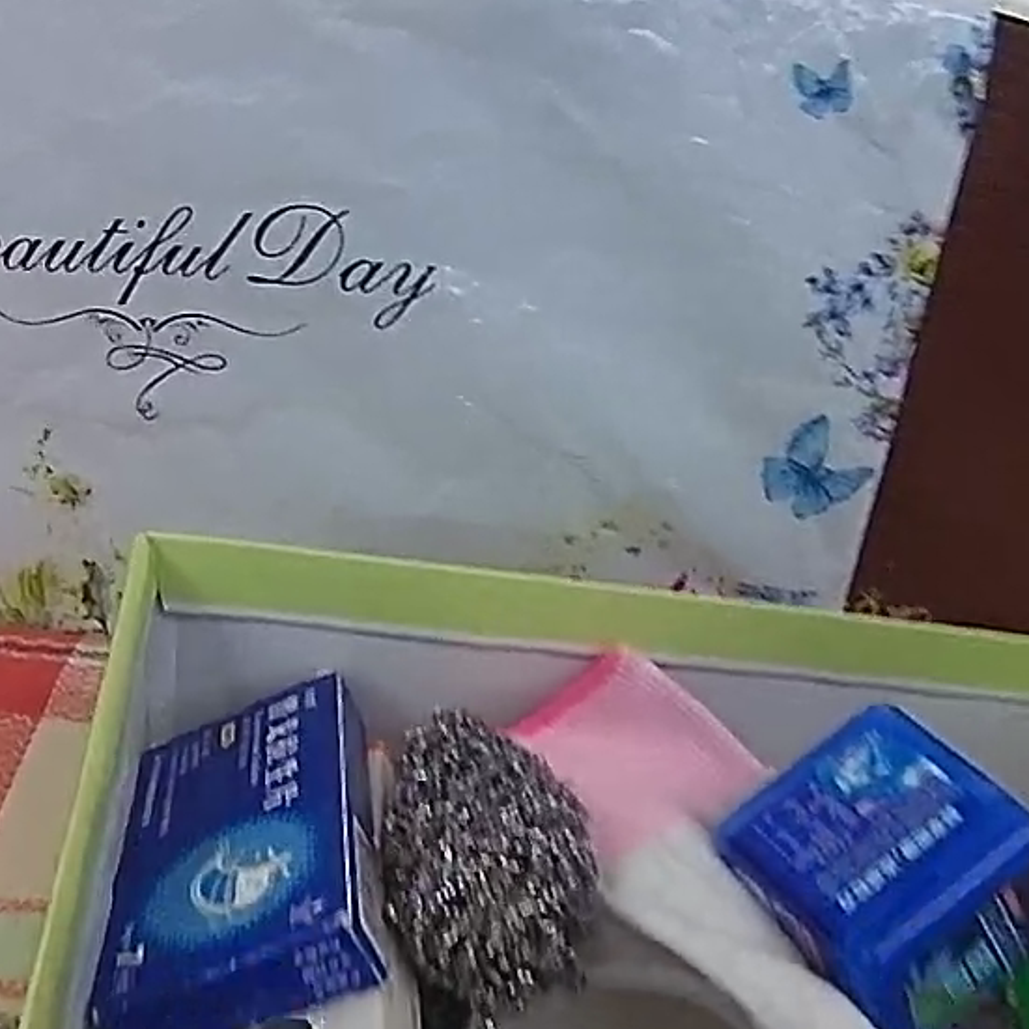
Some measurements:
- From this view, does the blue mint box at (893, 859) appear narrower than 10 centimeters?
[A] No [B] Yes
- B
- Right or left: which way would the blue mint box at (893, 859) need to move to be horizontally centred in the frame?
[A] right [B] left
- B
